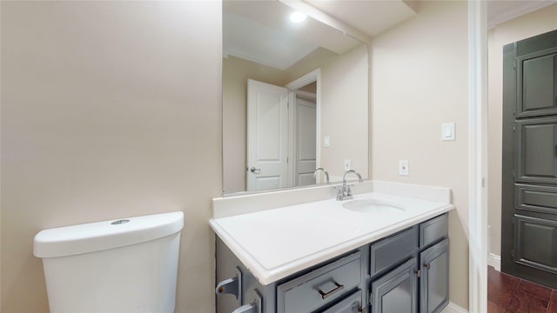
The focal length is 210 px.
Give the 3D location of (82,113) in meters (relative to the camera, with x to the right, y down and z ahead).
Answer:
(-0.75, -0.16, 0.81)

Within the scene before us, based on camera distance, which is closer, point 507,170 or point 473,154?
point 473,154

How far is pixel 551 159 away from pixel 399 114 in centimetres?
126

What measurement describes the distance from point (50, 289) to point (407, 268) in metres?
1.44

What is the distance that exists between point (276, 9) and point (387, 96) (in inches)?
42.0

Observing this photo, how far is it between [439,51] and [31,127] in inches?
85.1

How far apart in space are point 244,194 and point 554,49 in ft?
8.50

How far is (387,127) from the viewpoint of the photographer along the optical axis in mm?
1724

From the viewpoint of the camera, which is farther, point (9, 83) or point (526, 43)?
point (526, 43)

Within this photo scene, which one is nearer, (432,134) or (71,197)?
(71,197)

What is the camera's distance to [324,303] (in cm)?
75

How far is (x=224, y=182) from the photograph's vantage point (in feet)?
3.62

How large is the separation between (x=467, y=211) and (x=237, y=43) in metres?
1.73

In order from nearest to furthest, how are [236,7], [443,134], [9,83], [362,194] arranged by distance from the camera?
[9,83]
[236,7]
[443,134]
[362,194]

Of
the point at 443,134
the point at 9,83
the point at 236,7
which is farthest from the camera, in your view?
the point at 443,134

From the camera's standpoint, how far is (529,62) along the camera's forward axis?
1767 mm

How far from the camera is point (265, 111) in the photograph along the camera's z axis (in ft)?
4.54

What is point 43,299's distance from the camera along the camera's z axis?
2.52ft

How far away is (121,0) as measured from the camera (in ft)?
2.88

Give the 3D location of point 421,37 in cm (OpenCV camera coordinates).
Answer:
(103, -85, 153)

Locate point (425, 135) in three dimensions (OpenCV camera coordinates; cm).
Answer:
(104, -15, 151)

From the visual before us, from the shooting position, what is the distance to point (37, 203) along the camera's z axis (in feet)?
2.47

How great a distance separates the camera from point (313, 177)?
157 centimetres
